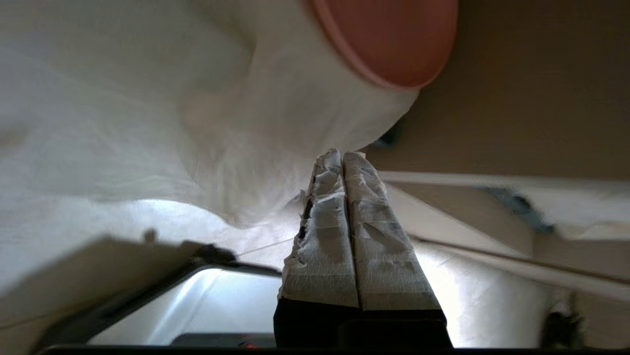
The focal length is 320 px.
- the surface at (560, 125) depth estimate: 10.4 inches
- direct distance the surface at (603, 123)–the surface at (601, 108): 0.5 inches
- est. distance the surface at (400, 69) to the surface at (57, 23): 10.1 inches
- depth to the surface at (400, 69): 11.8 inches
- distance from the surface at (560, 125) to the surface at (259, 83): 9.9 inches
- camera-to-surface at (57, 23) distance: 6.7 inches
